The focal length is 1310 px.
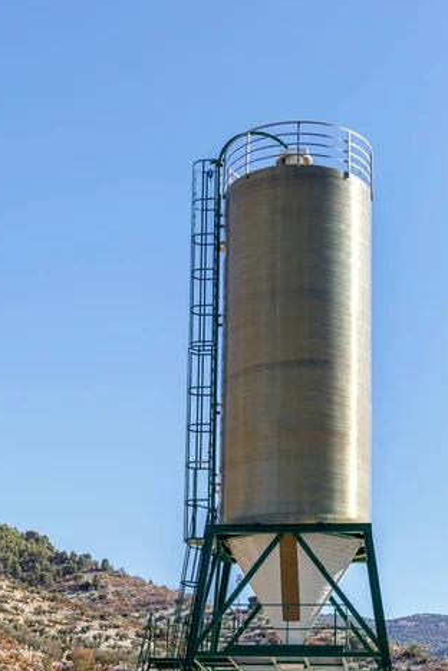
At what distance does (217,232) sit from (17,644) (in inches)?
946

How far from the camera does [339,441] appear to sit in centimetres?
2383

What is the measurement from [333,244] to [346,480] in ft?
14.4

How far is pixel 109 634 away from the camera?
53.1 metres

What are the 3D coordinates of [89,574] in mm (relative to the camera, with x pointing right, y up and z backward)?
(-7448, -13219, -72953)

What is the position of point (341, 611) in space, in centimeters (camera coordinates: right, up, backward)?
(208, -489, -2344)

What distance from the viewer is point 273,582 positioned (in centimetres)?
2388

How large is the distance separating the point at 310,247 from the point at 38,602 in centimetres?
3512

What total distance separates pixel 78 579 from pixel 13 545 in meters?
5.85

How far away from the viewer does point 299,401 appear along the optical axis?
77.8 ft

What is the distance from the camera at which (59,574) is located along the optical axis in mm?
71232

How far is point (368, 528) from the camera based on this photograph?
23638 millimetres

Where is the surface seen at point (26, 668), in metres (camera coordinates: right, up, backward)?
(-6.63, -11.18, -44.17)

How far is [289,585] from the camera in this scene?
23.7m

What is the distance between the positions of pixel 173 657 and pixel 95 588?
43.5m

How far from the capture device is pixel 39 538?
79305mm

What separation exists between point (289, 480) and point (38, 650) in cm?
2587

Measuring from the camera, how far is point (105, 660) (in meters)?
48.0
